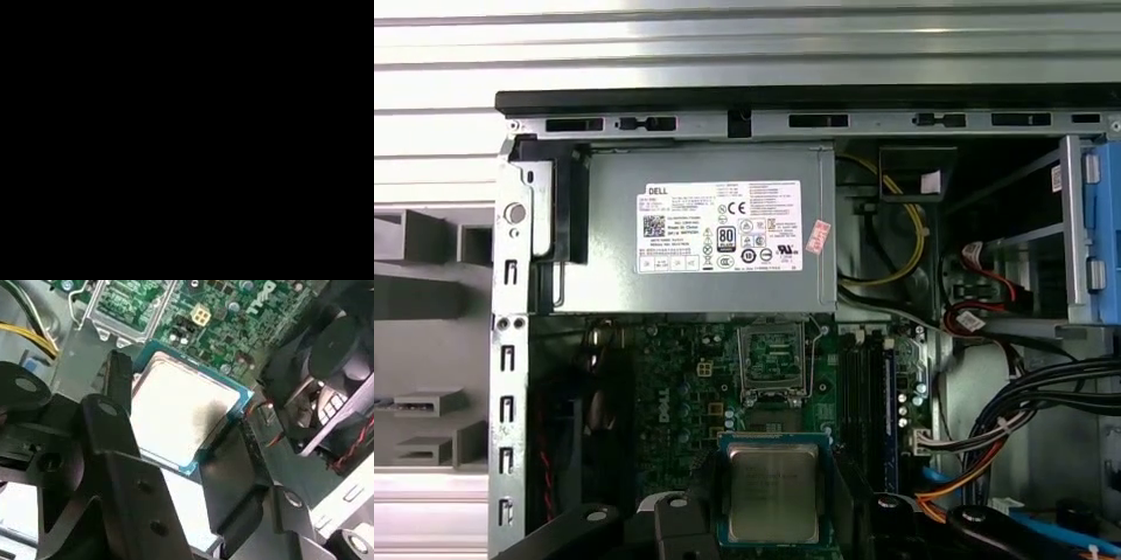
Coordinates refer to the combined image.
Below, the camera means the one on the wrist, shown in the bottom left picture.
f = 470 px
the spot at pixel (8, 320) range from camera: 0.341 meters
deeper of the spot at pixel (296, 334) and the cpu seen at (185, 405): The spot at pixel (296, 334)
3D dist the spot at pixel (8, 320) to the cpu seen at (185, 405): 0.244 meters
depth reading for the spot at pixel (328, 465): 0.244 meters
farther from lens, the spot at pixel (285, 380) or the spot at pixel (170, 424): The spot at pixel (285, 380)
